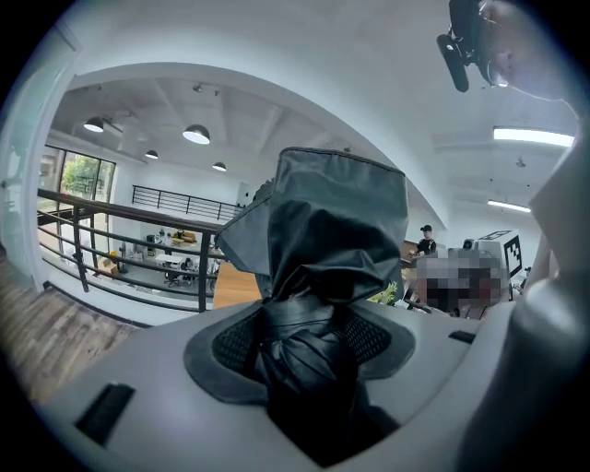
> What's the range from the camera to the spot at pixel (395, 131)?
1322 millimeters, roughly.
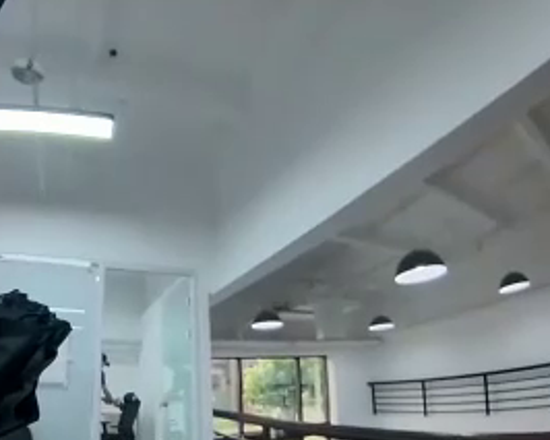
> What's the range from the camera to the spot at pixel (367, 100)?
1762 millimeters, roughly.
